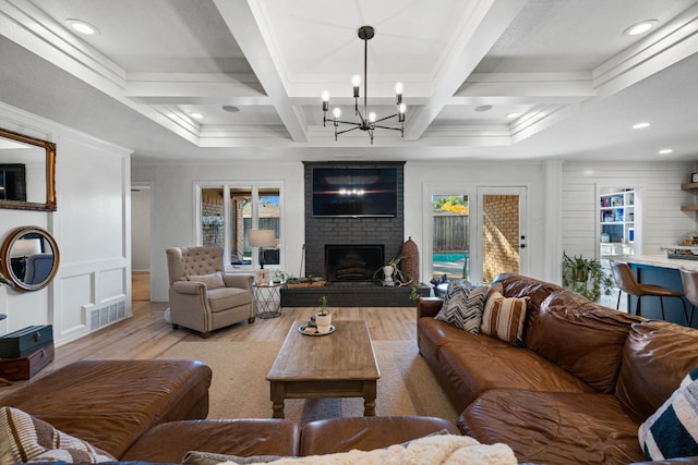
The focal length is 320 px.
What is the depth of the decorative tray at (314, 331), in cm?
256.6
